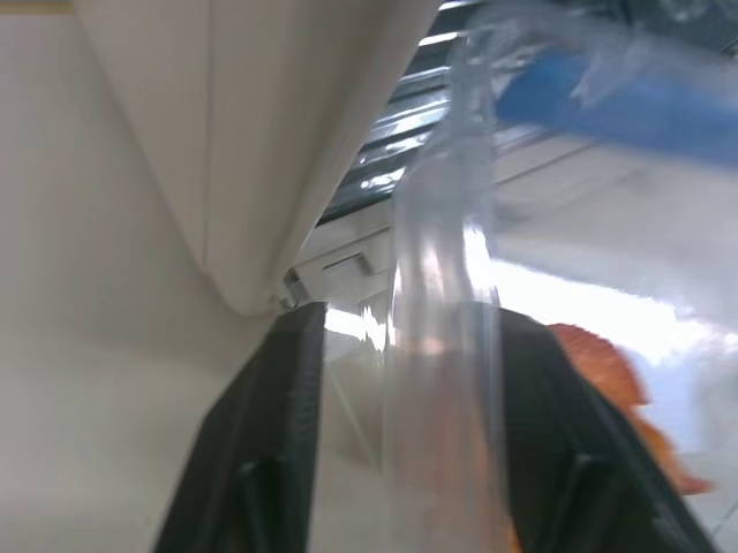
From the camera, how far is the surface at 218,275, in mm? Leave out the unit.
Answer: 146
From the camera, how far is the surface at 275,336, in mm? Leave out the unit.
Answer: 84
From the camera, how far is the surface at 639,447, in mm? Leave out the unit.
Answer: 65
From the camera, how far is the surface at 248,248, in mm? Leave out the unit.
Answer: 120
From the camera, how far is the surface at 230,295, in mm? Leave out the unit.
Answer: 149
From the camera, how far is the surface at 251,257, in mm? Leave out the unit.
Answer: 124
